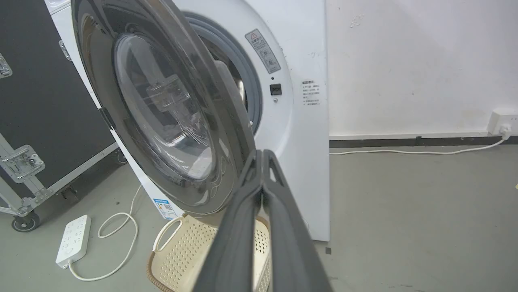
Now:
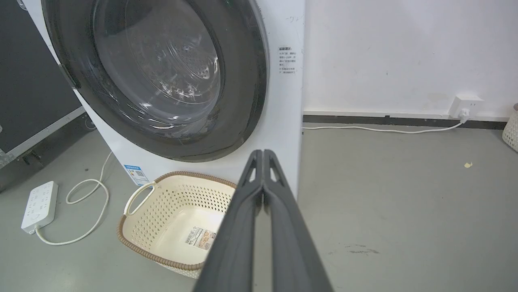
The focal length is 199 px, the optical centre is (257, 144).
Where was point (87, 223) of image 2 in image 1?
[116, 258]
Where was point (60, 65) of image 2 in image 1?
[99, 108]
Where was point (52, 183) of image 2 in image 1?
[85, 217]
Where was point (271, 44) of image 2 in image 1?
[294, 79]
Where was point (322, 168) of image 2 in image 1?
[353, 197]
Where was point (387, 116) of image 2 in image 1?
[418, 137]
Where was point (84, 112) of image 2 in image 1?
[117, 147]
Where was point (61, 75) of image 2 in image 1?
[100, 117]
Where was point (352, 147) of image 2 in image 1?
[384, 172]
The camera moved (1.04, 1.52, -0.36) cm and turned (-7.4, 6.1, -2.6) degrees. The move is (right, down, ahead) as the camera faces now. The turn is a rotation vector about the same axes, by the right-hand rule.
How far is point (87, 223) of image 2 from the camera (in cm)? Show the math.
In image 1: (116, 258)
Lens distortion: too large to triangulate
Estimated depth ≈ 68.1 cm
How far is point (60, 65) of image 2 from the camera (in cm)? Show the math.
In image 1: (99, 108)
Lens distortion: too large to triangulate
Estimated depth ≈ 43.0 cm
